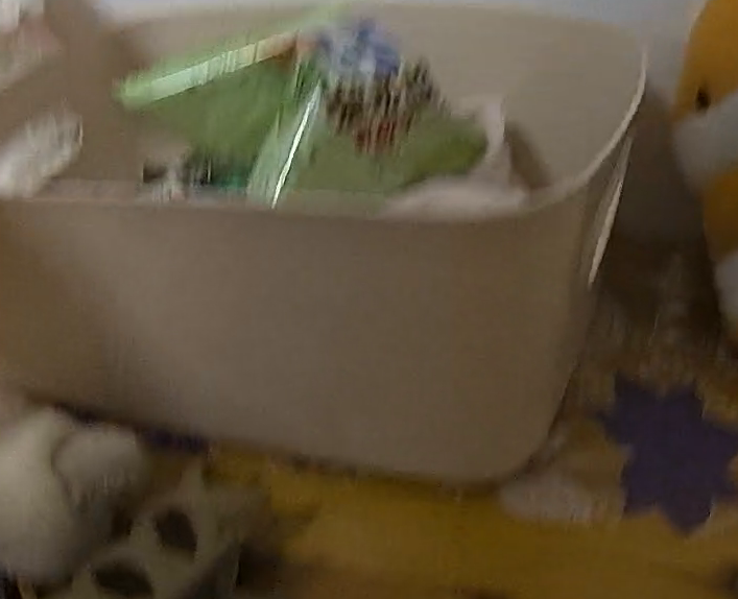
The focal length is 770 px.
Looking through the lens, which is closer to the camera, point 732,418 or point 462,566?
point 462,566

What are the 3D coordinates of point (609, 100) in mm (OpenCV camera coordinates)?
(102, -92, 330)

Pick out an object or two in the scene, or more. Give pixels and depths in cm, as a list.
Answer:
- beige bin (261,321): 23.6 cm
- green snack bag (344,123): 26.4 cm

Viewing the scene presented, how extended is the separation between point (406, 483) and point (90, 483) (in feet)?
0.37

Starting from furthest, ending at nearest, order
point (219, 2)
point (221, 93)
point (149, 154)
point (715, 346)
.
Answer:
point (149, 154), point (219, 2), point (715, 346), point (221, 93)

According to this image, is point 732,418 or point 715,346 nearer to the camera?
point 732,418

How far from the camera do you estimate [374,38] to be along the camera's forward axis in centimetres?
29.0

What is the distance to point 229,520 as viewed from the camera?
0.24m

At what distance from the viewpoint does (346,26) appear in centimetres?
29.0

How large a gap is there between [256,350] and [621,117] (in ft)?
0.61

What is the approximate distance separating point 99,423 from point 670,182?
299 mm

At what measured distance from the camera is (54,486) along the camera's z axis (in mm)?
228

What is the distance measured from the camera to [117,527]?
241 mm

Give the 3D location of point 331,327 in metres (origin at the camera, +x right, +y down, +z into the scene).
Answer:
(-0.011, 0.008, 0.228)

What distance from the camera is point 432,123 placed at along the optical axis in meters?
0.29

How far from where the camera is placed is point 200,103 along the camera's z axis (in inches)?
10.75

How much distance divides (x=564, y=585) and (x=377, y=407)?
3.31 inches

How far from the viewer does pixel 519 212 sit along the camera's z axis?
0.19 metres
